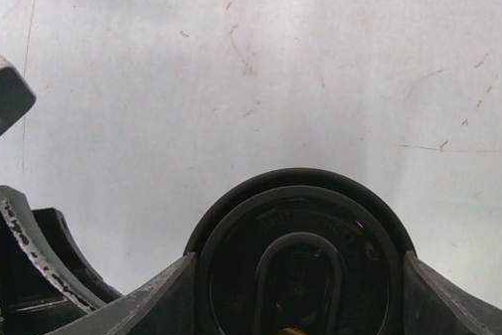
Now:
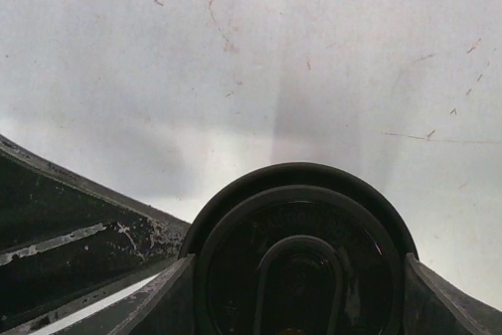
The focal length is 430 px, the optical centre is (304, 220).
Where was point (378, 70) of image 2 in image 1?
[389, 86]
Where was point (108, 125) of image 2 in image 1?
[135, 146]
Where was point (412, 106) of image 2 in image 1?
[423, 119]
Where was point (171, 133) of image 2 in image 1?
[193, 151]
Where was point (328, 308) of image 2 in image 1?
moved
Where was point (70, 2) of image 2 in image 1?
[104, 37]
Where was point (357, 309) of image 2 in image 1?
moved
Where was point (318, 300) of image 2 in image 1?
moved
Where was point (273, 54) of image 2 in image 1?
[289, 75]
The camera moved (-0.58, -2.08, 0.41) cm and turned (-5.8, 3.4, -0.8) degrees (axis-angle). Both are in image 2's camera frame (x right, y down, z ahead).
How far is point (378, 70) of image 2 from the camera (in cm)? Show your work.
Same point in image 1: (389, 86)
Lens distortion: small
With the camera's turn undone = (389, 86) rotated by (5.8, -3.4, 0.8) degrees = (368, 39)
Disparity in y = 39 - 70 = -31 px
Pixels from centre = 39 - 220 = -181 px
Depth = (focal length * move down - pixels from centre * move ahead) / disparity = (430 * (-2.08) - (-181) * 0.41) / (-31) = (-894.4 - (-74.21)) / (-31) = -820.19 / (-31) = 26.5 cm
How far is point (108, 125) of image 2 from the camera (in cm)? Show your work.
Same point in image 1: (135, 146)
Lens distortion: small
With the camera's turn undone = (135, 146) rotated by (5.8, -3.4, 0.8) degrees = (102, 95)
Disparity in y = 95 - 125 = -30 px
Pixels from centre = 95 - 220 = -125 px
Depth = (focal length * move down - pixels from centre * move ahead) / disparity = (430 * (-2.08) - (-125) * 0.41) / (-30) = (-894.4 - (-51.25)) / (-30) = -843.15 / (-30) = 28.1 cm
